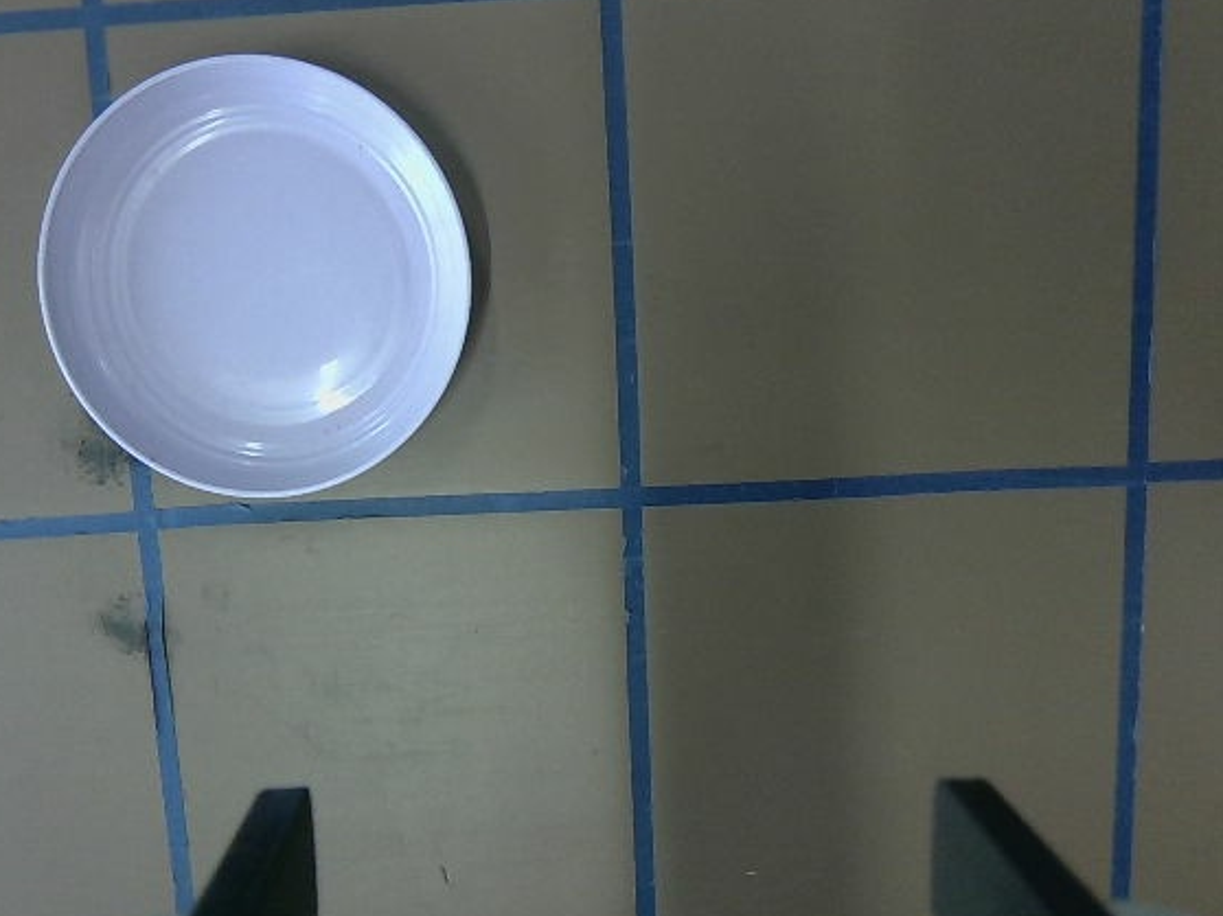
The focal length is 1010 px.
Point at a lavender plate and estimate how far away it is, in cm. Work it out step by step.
Location: (257, 277)
Edges: (254, 55), (254, 498)
Span in the image = 498 − 55 = 443 px
Actual span ≈ 20.0 cm
Depth = focal length × actual span / span in the image = 1010 × 20.0 / 443 = 45.6 cm
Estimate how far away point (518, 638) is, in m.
0.505
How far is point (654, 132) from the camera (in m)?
0.470
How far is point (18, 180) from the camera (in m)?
0.484
